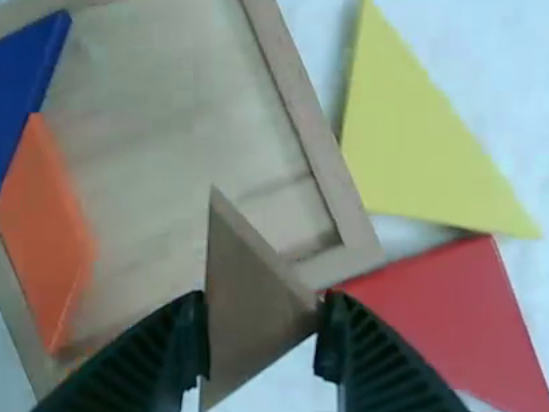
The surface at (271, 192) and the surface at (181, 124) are 37 millimetres apart.
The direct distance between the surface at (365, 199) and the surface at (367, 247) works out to 17 millimetres.
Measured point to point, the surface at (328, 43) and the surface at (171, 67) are 52 millimetres apart.
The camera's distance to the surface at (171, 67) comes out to 198 millimetres.
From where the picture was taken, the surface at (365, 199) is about 192 millimetres away.
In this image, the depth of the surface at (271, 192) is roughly 197 millimetres.
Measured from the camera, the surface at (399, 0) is 197 millimetres away.
